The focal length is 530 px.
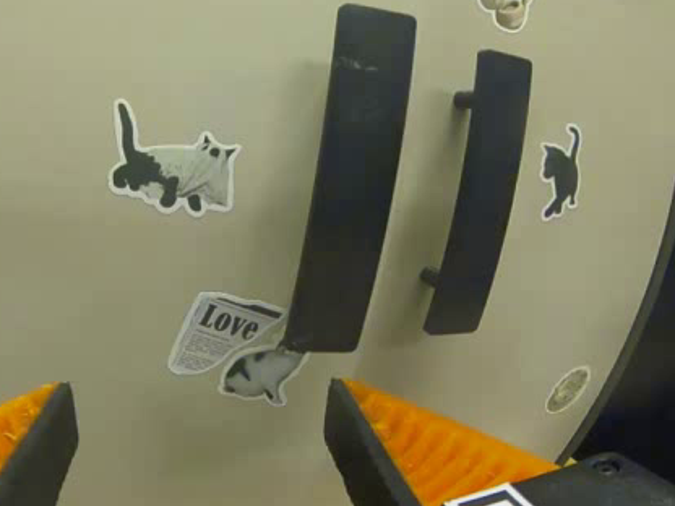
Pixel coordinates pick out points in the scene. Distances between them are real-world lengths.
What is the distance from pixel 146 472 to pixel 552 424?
0.30 meters

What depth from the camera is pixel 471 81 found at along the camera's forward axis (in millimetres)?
231

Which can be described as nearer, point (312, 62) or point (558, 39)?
point (312, 62)

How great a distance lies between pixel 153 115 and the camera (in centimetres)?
18.2

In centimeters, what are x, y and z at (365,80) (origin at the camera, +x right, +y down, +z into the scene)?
(1.1, -6.4, 16.5)

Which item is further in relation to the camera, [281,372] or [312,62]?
[281,372]

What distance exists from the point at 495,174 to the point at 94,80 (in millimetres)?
167

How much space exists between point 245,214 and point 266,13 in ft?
0.31

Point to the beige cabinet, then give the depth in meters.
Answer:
(80, 36), 0.160 meters

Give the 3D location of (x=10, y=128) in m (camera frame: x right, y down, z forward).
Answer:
(-0.123, -0.050, 0.162)

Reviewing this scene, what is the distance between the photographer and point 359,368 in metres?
0.27

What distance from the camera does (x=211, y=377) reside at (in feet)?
0.77

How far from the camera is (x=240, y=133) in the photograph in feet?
0.65

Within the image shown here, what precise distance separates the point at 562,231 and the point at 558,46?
0.385 feet

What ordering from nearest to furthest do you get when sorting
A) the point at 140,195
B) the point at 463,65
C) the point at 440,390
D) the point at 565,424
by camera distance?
the point at 140,195 → the point at 463,65 → the point at 440,390 → the point at 565,424

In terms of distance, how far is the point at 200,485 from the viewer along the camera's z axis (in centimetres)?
26.3

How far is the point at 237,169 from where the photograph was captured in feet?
0.67

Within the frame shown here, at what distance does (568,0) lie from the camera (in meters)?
0.24
